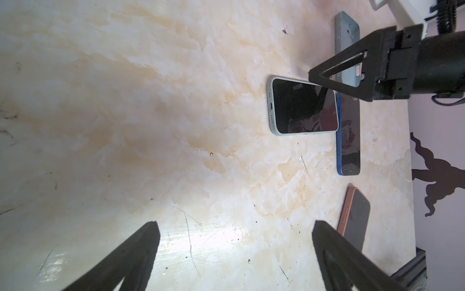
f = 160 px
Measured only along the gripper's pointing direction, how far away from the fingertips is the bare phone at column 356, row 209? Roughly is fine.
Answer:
Around 15 cm to go.
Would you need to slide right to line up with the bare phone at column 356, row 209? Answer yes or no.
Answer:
yes
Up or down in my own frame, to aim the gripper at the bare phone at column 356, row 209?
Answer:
The gripper should go down.
